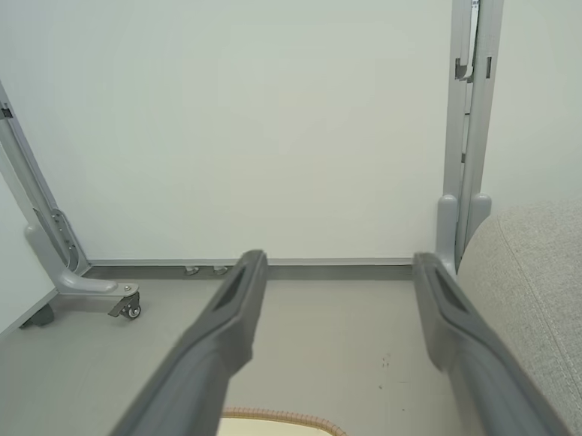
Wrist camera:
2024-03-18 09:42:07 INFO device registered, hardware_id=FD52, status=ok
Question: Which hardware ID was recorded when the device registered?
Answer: The recorded hardware ID was FD52.

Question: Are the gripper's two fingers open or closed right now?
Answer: The two fingers are open, with a wide gap between them.

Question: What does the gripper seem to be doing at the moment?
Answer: Nothing obvious; it's holding nothing

Question: I'd like the distance from the camera to the spot at 559,353.
Answer: 0.272 meters

Question: what's the real distance the spot at pixel 41,211 to the spot at 559,353
Answer: 1.078 meters

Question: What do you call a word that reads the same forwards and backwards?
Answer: A palindrome

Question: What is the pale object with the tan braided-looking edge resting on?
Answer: Apparently the grey floor

